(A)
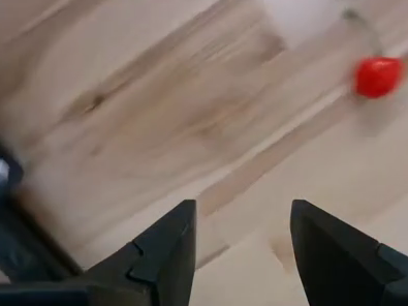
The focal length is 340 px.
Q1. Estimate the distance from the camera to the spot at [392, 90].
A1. 191 mm.

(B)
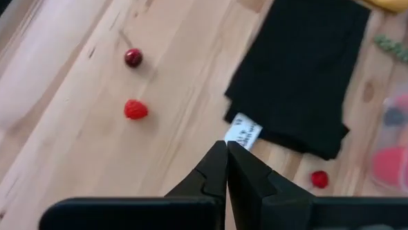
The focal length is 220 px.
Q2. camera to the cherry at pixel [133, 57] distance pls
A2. Around 261 mm.

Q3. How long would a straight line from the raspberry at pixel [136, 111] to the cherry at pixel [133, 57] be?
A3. About 63 mm apart.

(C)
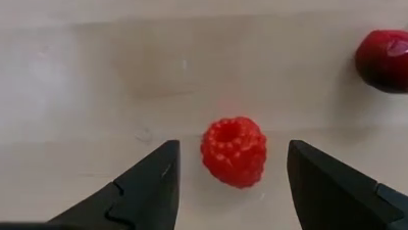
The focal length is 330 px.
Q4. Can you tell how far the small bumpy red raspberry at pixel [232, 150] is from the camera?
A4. Estimated at 109 mm.

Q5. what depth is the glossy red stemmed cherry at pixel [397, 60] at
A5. I'd say 102 mm.

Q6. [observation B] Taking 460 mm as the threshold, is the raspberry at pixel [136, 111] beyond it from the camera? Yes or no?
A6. no

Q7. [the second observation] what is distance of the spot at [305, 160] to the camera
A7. 291 mm or so.

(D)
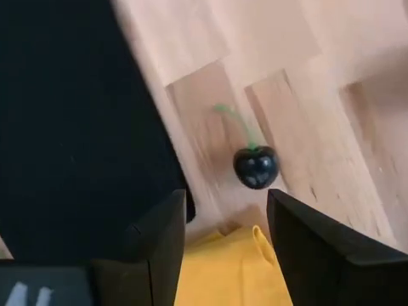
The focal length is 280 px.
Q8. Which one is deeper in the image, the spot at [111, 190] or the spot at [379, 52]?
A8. The spot at [111, 190] is further.

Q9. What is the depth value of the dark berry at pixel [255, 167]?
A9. Approximately 150 mm.

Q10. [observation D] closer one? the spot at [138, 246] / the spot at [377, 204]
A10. Should be the spot at [138, 246].

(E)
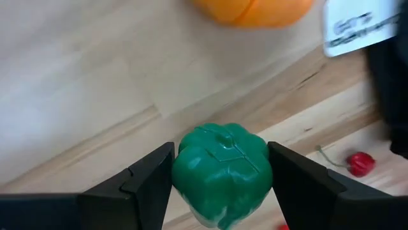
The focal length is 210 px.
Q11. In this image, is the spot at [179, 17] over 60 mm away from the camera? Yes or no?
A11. yes

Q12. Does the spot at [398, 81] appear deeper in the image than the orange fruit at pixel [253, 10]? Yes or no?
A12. yes

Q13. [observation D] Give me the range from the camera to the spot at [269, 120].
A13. That's 162 mm.

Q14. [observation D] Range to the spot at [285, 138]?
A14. I'd estimate 162 mm.

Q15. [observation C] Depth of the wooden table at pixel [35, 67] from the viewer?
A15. Looks like 117 mm.

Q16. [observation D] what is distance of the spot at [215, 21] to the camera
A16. 158 mm from the camera.

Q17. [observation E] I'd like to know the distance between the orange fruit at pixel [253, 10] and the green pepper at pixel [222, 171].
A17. 68 mm

